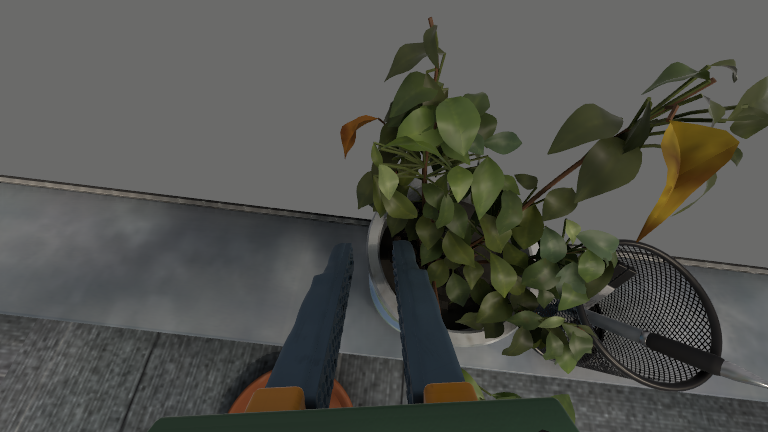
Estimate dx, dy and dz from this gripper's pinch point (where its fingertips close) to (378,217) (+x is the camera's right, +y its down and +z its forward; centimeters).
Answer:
(0.3, -2.2, 0.5)

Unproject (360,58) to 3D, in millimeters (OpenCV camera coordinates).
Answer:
(-10, -67, 117)

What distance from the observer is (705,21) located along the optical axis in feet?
0.30

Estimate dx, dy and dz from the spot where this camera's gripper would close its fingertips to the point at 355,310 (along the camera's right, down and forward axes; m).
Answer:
(-0.020, 0.064, 0.086)

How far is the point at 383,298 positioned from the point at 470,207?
0.312 ft

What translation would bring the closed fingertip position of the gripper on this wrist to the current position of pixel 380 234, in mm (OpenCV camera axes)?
(5, -12, 2)

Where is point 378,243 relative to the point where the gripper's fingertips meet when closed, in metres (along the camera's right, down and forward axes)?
(0.003, -0.007, -0.001)

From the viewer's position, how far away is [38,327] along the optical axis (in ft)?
1.14

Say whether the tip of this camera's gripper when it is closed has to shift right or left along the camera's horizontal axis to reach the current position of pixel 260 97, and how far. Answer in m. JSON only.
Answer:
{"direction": "left", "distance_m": 0.058}

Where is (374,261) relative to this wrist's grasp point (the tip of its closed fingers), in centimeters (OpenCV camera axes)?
(0.1, 0.3, -0.7)

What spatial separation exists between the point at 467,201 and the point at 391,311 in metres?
0.10

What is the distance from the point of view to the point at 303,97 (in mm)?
141

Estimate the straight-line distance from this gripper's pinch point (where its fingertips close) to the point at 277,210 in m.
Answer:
0.16

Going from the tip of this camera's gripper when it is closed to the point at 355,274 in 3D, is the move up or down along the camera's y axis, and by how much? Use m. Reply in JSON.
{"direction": "down", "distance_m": 0.033}

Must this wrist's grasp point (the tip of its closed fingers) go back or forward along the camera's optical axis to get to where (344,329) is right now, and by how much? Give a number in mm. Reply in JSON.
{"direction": "forward", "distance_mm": 79}

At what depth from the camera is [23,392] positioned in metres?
0.32

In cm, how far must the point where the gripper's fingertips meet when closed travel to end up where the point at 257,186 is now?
13.8

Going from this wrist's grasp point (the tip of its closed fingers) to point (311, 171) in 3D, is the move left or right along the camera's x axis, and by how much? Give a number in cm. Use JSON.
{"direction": "left", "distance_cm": 4.8}

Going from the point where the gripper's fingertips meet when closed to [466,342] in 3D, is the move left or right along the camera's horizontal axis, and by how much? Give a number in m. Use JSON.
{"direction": "right", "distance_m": 0.050}

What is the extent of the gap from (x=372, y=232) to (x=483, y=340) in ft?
0.28
